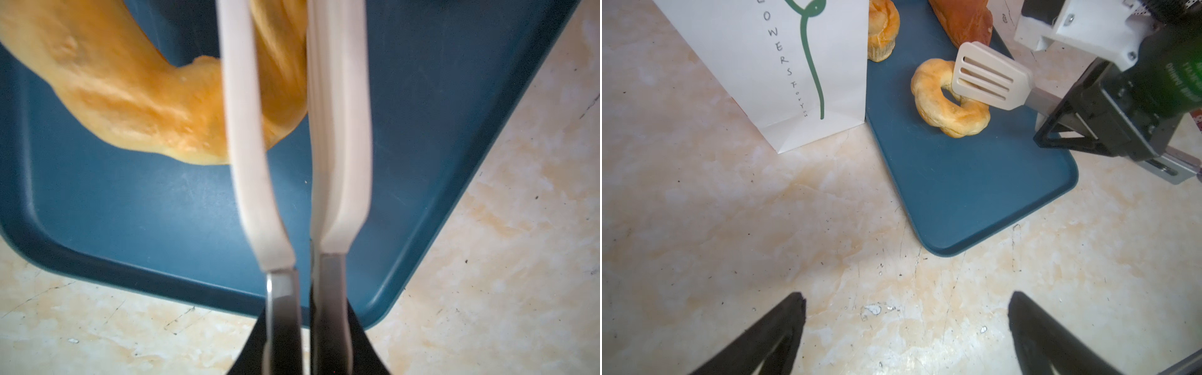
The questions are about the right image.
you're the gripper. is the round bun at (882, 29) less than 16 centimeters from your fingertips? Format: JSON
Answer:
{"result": false}
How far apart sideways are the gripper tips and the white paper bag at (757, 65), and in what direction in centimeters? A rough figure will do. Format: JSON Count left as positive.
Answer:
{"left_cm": 10}
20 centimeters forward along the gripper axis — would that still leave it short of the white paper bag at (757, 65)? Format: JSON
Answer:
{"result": false}
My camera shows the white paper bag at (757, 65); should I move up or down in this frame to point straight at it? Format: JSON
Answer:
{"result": "up"}
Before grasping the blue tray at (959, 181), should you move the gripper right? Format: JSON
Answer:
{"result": true}
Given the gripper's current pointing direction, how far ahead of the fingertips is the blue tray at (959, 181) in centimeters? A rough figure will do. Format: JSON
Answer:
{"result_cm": 19}
